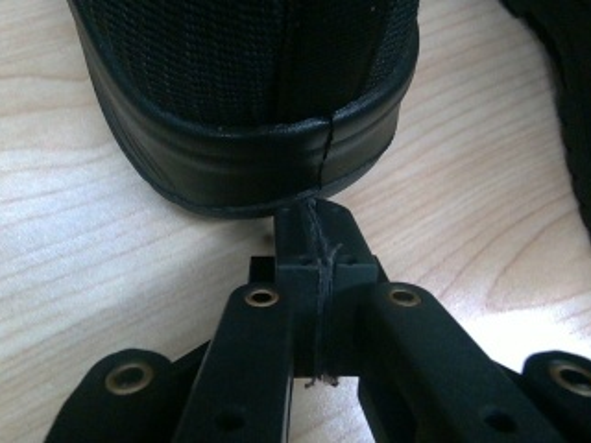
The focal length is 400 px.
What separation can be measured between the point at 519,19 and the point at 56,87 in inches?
6.49

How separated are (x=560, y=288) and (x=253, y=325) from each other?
103 millimetres

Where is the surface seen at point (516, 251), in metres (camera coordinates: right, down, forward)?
(0.067, 0.009, 0.125)

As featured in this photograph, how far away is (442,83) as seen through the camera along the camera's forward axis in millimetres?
140

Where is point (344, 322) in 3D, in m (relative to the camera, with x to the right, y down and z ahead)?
(0.010, 0.020, 0.081)

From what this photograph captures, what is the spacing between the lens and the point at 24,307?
103 millimetres

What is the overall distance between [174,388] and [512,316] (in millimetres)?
100

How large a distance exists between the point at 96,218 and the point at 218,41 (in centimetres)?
6.6

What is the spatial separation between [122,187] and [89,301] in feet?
0.111

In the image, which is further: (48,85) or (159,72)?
(48,85)

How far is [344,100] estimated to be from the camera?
0.249ft

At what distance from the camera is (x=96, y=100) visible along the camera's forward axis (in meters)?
0.123

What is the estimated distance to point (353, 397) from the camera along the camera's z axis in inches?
4.21

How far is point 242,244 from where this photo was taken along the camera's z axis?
0.115m

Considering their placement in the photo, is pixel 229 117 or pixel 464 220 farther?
pixel 464 220

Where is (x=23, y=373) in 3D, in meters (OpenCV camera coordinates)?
(-0.070, 0.039, 0.098)

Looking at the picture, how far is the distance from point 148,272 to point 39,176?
0.145 feet

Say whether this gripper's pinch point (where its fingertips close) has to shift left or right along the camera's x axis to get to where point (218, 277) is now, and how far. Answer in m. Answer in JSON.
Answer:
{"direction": "left", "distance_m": 0.024}

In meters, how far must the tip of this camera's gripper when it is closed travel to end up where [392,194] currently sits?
0.033

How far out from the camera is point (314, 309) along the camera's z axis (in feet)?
0.261

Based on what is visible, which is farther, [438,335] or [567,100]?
[567,100]

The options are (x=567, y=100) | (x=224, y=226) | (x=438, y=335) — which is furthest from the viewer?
(x=567, y=100)

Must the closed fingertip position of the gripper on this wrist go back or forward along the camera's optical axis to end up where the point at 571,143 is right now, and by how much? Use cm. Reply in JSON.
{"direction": "forward", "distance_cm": 2.2}

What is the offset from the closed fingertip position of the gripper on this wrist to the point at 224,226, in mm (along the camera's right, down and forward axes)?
(-24, -6, 2)

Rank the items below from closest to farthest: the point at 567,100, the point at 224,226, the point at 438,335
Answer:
1. the point at 438,335
2. the point at 224,226
3. the point at 567,100

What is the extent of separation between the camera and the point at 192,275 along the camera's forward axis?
111 mm

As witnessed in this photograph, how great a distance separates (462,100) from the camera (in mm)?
139
